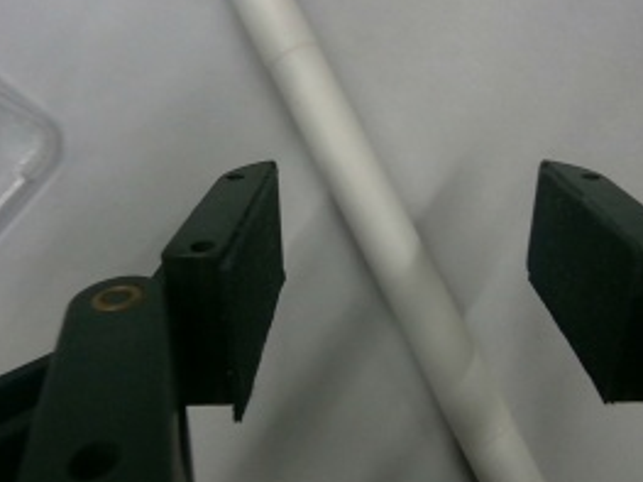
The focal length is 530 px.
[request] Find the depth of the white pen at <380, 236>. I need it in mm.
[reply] The camera is 116mm from the white pen at <380, 236>.
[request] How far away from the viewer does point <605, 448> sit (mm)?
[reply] 119mm from the camera.
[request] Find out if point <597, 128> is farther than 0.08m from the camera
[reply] Yes.
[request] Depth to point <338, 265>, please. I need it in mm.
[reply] Estimated at 123mm.
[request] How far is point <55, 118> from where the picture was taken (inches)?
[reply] The camera is 5.0in from point <55, 118>.
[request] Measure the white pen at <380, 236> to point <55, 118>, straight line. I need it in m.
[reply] 0.079m
